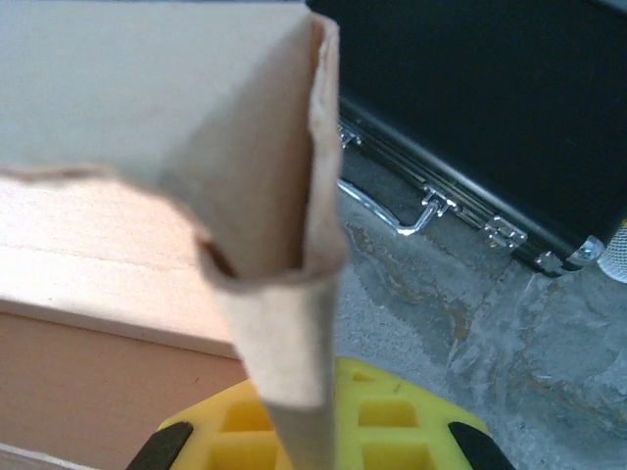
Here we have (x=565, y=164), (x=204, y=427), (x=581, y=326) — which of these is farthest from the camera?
(x=581, y=326)

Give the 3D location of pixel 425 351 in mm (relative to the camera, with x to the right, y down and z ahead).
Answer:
(82, 85, 281)

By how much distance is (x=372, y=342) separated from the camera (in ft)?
0.938

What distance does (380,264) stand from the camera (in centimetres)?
30.7

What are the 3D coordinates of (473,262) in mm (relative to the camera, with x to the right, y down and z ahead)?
(126, 22, 302)

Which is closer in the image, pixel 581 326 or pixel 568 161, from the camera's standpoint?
pixel 568 161

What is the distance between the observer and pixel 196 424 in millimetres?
64

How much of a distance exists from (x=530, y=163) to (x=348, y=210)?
5.46 inches

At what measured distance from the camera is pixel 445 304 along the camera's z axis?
29.2 cm

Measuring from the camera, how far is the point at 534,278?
294 millimetres

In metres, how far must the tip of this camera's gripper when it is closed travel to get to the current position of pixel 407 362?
0.206

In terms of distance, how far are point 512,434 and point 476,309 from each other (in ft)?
0.281

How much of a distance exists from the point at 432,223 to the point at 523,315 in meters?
0.097

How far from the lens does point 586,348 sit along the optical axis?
27.4 cm

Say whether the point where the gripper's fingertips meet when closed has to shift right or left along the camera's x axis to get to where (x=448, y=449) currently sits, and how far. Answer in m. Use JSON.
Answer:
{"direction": "right", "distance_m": 0.019}

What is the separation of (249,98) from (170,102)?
0.043 ft

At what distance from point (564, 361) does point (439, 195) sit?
14.9 centimetres

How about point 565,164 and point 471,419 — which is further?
point 565,164

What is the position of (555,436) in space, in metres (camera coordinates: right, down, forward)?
(0.163, 0.136, 0.256)

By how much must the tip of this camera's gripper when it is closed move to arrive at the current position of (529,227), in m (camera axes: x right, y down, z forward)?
(0.140, -0.041, 0.156)

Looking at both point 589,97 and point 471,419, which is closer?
point 471,419

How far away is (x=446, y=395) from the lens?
0.885 ft

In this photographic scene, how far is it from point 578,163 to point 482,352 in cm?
14.8

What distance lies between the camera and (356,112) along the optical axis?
0.953ft

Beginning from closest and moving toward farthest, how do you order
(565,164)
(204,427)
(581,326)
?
(204,427)
(565,164)
(581,326)

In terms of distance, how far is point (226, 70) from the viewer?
67mm

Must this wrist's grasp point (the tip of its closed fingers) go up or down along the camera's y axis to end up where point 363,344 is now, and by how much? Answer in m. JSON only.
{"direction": "down", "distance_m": 0.046}
